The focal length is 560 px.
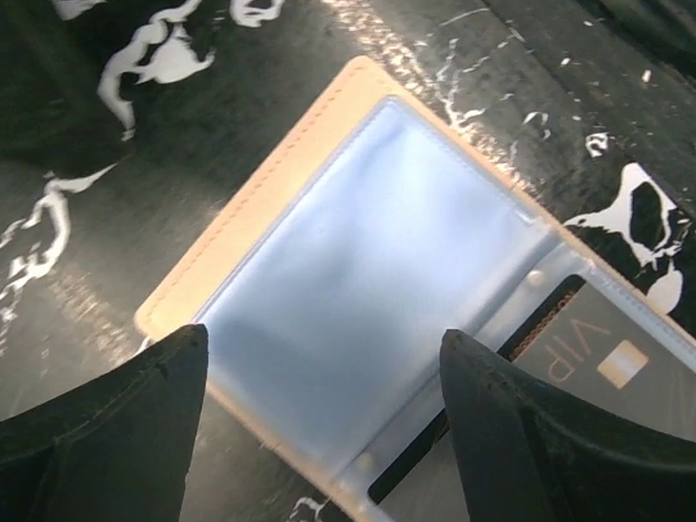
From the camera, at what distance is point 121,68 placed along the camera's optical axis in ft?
0.56

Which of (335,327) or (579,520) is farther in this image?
(335,327)

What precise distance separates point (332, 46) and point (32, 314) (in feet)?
0.42

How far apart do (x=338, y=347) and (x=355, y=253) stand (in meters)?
0.03

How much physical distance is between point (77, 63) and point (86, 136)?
13 millimetres

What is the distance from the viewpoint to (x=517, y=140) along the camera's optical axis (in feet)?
0.53

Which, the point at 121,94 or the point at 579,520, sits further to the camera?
the point at 121,94

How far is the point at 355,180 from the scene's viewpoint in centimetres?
15.6

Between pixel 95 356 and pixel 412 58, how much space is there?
0.13 m

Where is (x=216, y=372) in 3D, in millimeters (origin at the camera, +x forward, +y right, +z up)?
(163, -39, -33)

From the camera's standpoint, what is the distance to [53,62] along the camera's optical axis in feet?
0.31

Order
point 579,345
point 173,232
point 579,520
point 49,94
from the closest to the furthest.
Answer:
point 579,520, point 49,94, point 579,345, point 173,232

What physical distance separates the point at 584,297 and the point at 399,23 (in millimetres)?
93

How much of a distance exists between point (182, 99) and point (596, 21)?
12.4 cm

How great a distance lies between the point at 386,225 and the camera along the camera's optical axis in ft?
0.51

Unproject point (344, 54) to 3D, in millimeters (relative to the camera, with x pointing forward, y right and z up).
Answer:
(165, -1, 61)

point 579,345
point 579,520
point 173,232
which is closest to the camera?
point 579,520

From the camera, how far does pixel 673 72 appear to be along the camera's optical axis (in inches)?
6.36

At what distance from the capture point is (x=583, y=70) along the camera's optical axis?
16.3 centimetres

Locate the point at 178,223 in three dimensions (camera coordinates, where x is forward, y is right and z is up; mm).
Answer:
(171, -53, 12)

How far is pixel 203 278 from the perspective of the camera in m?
0.16

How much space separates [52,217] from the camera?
17.5cm

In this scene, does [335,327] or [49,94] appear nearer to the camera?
[49,94]
